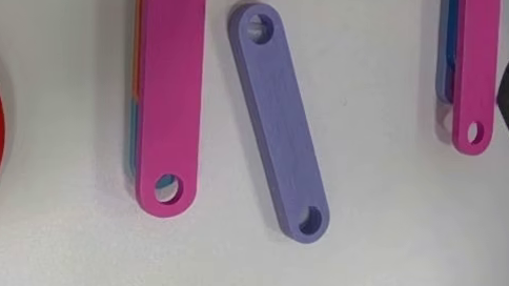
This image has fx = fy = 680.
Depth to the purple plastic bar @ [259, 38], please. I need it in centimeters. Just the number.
22.9
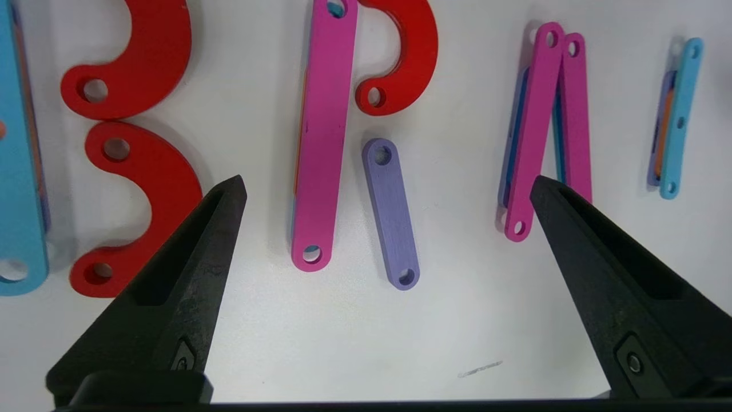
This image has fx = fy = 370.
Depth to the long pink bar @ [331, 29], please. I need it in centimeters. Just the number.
16.1
